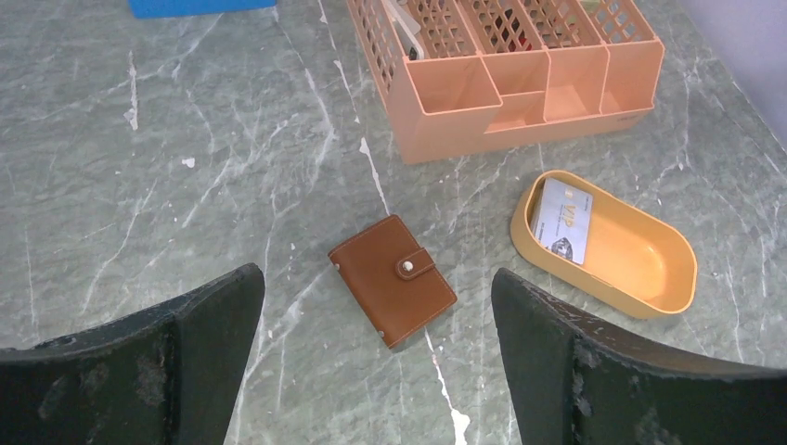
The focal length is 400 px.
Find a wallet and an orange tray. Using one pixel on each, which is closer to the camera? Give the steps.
Wallet: at (393, 279), depth ≈ 37.0 cm
Orange tray: at (639, 256), depth ≈ 44.7 cm
Depths: 37.0 < 44.7
Closer: wallet
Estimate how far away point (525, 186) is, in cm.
46.0
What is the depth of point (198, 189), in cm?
38.7
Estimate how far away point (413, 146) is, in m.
0.410
